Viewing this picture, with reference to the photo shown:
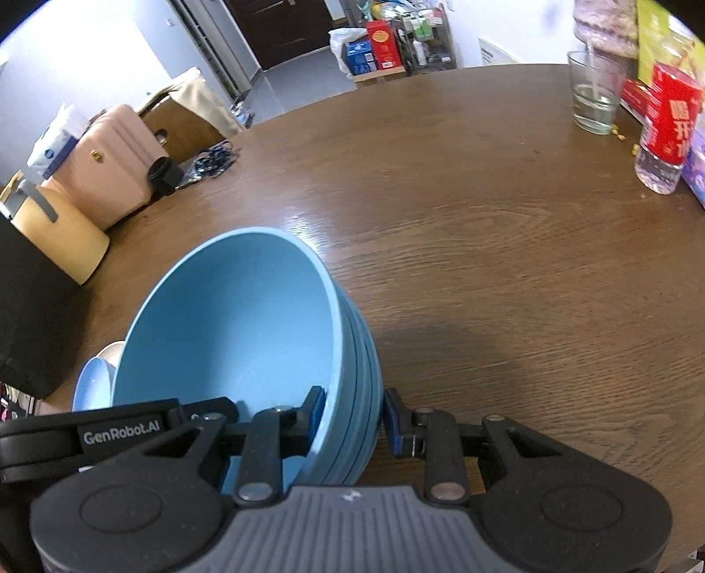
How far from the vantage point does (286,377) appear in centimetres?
16.9

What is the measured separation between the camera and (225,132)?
0.703 metres

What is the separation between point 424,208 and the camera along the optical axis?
323 millimetres

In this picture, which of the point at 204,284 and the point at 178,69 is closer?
the point at 204,284

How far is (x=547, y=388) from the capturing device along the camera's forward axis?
0.206 meters

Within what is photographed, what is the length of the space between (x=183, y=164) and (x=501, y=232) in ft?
2.261

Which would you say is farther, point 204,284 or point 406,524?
point 204,284

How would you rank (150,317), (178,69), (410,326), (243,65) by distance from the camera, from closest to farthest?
1. (150,317)
2. (410,326)
3. (178,69)
4. (243,65)

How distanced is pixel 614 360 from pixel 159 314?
1.025 feet

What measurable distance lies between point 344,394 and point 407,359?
16.3 centimetres

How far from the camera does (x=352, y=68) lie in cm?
145.6

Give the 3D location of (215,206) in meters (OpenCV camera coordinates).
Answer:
(-0.219, -0.173, 0.463)

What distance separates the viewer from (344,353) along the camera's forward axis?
100mm

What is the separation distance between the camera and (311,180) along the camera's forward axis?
0.410 metres

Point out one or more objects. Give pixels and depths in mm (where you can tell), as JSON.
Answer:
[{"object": "cream container", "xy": [66, 238]}, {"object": "pink bag", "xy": [113, 172], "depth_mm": 484}]

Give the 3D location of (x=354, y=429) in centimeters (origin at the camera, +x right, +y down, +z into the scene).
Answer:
(0.0, 3.6, 10.1)

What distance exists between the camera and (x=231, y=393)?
177 mm

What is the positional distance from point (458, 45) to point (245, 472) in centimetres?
202.5
